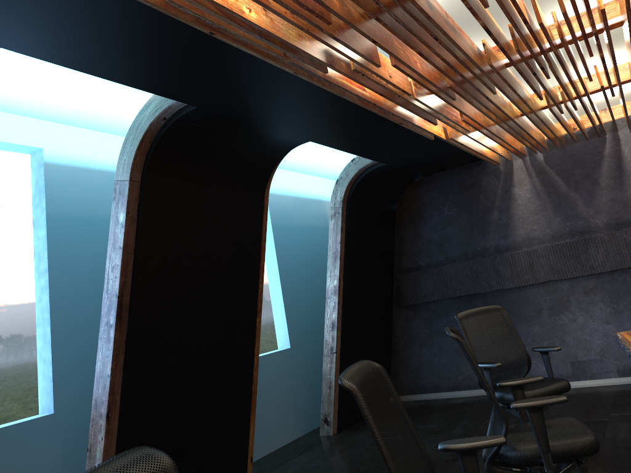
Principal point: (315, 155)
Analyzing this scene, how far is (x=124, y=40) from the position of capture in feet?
9.57

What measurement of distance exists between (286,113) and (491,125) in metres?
2.49

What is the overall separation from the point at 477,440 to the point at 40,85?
3953 millimetres

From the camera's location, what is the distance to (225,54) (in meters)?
3.27

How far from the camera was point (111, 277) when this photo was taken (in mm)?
4047

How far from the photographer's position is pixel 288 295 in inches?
290

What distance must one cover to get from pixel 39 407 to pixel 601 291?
6.20 metres

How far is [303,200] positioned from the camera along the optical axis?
331 inches

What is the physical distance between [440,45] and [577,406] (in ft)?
15.1

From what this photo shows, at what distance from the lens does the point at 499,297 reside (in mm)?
7271

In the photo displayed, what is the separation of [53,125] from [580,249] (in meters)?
6.23

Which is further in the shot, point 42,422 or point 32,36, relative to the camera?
point 42,422

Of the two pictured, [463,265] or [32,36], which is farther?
[463,265]

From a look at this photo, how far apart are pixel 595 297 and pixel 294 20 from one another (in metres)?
5.80

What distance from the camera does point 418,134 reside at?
570 cm

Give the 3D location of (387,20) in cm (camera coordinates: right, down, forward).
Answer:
(40, -76, 303)

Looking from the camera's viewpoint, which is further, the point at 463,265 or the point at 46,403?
the point at 463,265

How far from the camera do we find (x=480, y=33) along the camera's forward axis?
191 inches

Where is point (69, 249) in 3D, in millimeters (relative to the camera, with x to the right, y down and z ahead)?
(-2194, 835, 4817)

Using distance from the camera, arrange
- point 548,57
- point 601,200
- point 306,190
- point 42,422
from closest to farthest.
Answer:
point 548,57 → point 42,422 → point 601,200 → point 306,190

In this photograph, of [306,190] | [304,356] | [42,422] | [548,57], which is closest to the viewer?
[548,57]

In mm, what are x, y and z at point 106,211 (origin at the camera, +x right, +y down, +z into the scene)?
(-2034, 547, 5271)

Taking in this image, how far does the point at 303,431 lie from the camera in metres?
6.80
